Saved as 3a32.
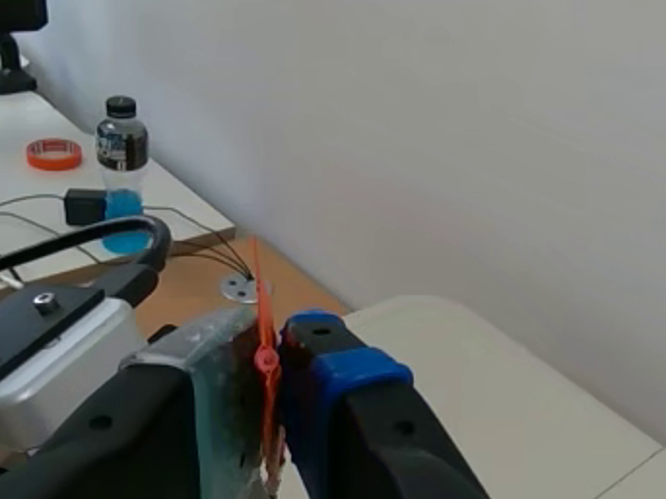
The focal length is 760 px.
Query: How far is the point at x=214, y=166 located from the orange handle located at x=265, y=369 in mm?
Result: around 1198 millimeters
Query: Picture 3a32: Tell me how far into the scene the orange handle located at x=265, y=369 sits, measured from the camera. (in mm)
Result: around 123 millimeters
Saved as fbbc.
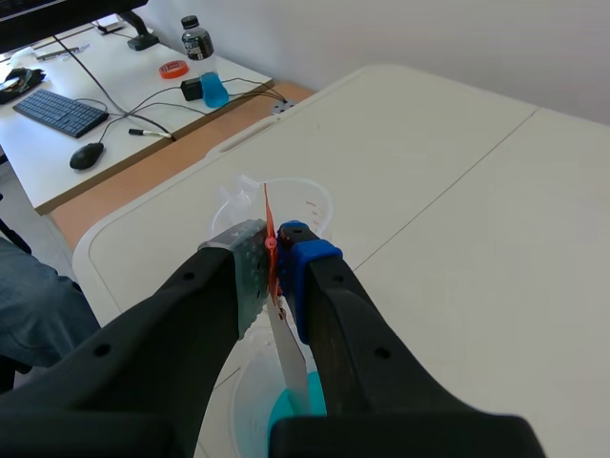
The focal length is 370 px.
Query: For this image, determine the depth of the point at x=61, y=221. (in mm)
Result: around 804 millimeters
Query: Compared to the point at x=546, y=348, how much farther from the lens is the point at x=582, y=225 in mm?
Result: around 66 millimeters
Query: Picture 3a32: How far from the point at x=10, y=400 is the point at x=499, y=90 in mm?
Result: around 714 millimeters
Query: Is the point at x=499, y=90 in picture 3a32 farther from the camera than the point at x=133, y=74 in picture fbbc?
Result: no
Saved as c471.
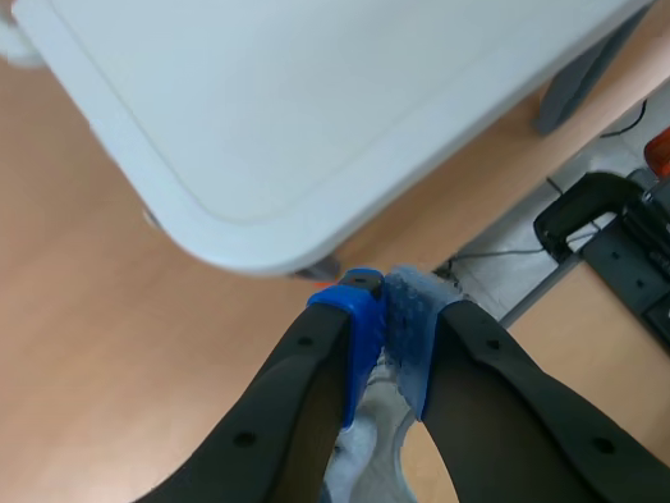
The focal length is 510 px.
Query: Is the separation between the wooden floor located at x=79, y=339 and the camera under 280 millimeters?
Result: no
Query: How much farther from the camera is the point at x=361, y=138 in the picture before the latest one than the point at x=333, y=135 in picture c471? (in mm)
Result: 231 millimeters
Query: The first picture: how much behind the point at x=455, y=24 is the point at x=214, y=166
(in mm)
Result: around 466 millimeters
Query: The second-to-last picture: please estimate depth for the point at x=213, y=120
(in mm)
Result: around 1007 millimeters
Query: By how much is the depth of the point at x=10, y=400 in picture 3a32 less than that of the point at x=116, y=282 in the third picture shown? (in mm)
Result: 336 millimeters
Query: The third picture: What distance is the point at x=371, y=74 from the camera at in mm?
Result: around 246 millimeters
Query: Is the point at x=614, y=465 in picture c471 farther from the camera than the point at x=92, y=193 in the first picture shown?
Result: no
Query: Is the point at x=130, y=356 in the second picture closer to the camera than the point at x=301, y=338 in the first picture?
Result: yes
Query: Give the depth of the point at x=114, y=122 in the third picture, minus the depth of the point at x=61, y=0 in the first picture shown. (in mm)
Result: -1337 millimeters
